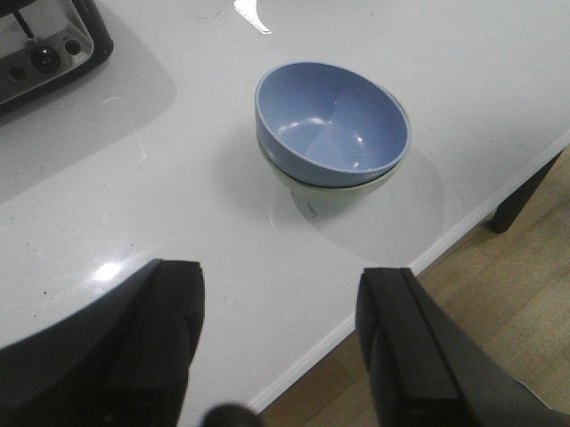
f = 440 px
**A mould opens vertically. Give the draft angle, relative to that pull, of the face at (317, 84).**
~24°

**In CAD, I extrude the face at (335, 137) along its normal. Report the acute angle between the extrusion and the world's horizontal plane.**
~81°

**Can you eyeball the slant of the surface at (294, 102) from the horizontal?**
~61°

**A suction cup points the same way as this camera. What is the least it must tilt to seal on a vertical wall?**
~61°

